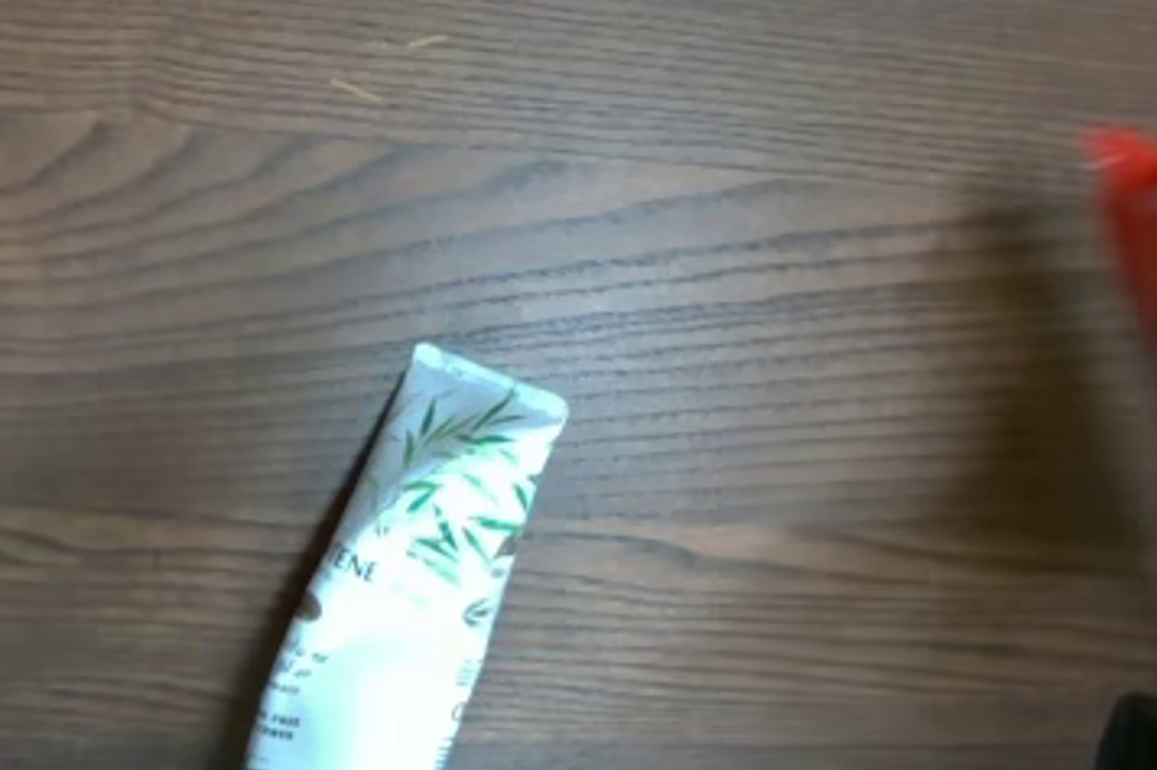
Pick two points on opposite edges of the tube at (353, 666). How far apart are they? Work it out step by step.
Actual span ≈ 5.4 cm
Opposite edges: (287, 641), (463, 708)
Span in the image = √((463 − 287)² + (708 − 641)²) = 188 px
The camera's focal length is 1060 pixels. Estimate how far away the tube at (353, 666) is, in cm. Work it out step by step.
Depth = focal length × actual span ÷ span in the image = 1060 × 5.4 ÷ 188 = 30.4 cm
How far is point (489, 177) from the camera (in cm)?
34.8
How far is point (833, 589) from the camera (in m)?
0.359
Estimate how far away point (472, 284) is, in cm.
34.5
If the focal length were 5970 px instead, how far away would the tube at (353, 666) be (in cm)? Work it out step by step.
Depth = focal length × actual span ÷ span in the image = 5970 × 5.4 ÷ 188 = 171.5 cm
